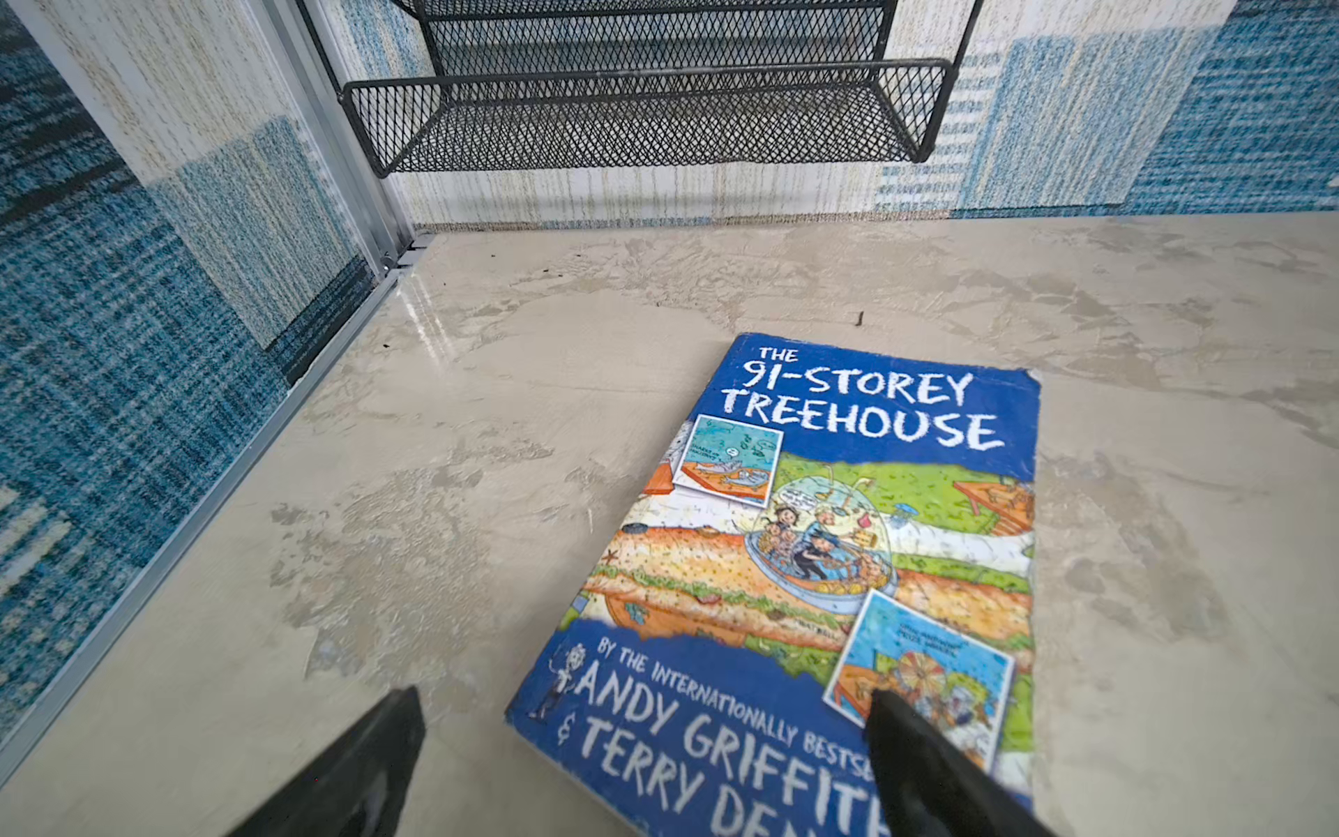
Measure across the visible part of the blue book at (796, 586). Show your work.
True span ~ 14.0 cm
Edge pixels: (584, 582), (1031, 592)
Span in pixels = sqrt((1031 - 584)**2 + (592 - 582)**2) = 447 px
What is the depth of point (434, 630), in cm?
18.4
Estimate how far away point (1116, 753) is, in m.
0.143
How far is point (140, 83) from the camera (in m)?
0.263
